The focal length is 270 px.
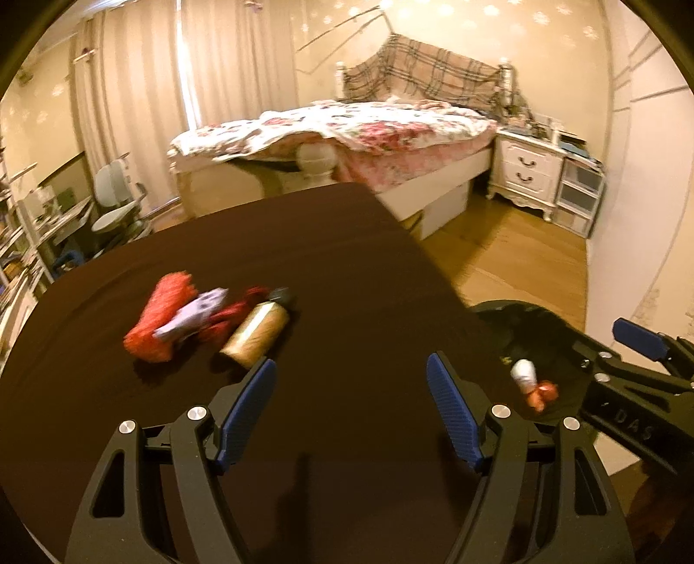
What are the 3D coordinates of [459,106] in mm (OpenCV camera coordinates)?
(792, -1329, 1448)

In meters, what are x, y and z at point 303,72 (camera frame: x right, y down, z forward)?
(-0.571, -2.789, 2.494)

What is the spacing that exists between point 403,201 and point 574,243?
1335mm

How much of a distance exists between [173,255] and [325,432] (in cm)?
30.7

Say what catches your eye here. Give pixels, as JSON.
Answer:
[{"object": "curtains", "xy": [143, 87]}]

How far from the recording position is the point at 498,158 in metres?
1.50

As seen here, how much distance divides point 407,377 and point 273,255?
0.19 meters

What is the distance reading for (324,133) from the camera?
499mm

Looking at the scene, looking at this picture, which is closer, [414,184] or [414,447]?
[414,447]

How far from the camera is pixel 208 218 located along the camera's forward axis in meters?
0.38

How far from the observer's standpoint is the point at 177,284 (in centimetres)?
20.7

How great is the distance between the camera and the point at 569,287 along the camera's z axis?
3.271 ft

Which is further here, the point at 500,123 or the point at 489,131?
the point at 500,123

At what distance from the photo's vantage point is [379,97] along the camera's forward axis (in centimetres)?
211.3

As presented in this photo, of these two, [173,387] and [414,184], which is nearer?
[173,387]

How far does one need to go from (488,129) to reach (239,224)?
1.70 meters

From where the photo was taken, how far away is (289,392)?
15.4 centimetres

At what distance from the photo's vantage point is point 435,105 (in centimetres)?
137.2
